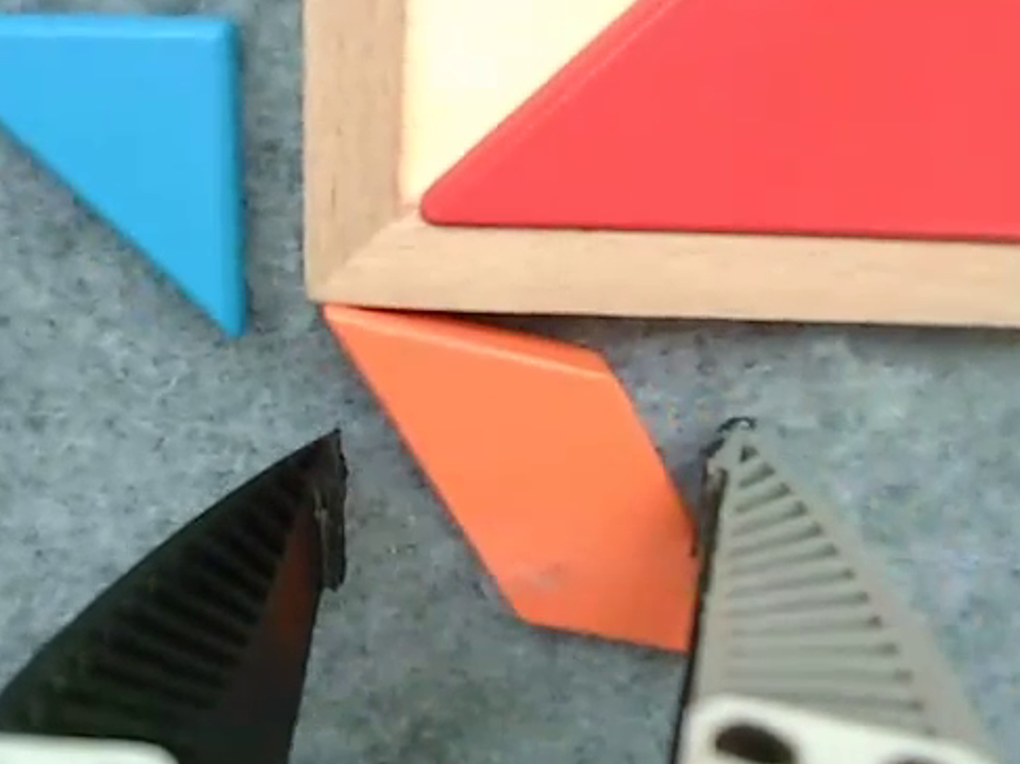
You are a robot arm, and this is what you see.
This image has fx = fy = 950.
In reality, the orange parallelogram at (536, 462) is 2.6 cm wide.
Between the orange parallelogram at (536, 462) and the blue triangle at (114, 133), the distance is 6.0 cm.
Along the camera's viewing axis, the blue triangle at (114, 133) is 9.8 cm out.
